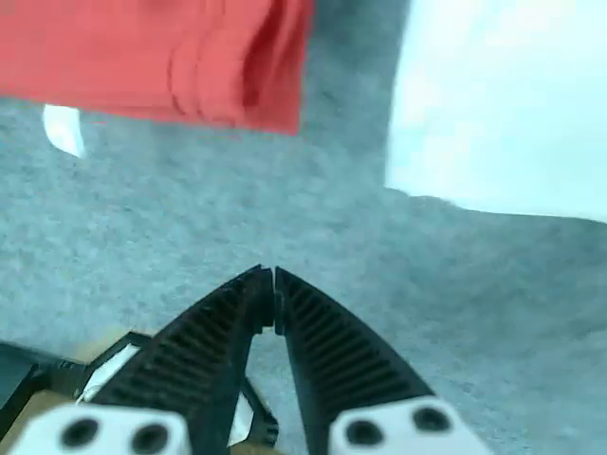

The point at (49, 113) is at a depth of 17.4 cm.
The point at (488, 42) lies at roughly 12.0 cm from the camera.
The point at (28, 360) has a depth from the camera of 28.4 cm.
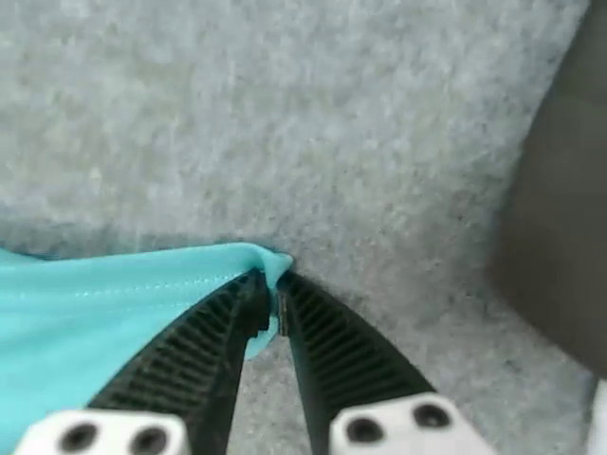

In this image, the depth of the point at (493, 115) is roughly 10.0 cm.
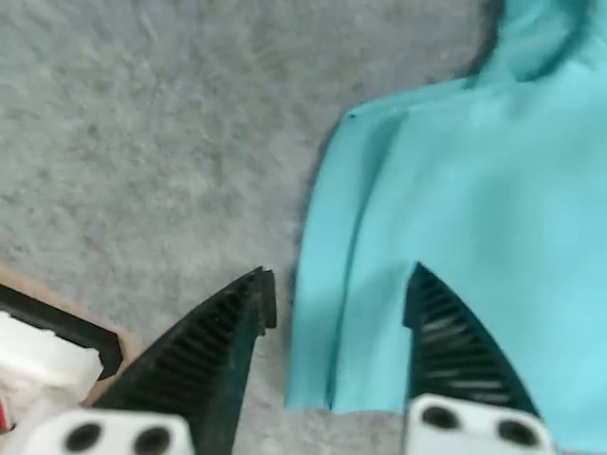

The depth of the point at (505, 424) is 7.4 cm.
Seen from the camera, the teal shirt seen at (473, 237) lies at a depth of 12.9 cm.
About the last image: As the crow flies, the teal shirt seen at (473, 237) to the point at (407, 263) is 2.1 cm.
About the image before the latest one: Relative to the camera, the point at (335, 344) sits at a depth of 9.7 cm.
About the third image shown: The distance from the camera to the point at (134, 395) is 8.2 cm.
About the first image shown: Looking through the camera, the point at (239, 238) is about 20.0 cm away.
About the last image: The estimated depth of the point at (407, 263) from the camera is 13.2 cm.
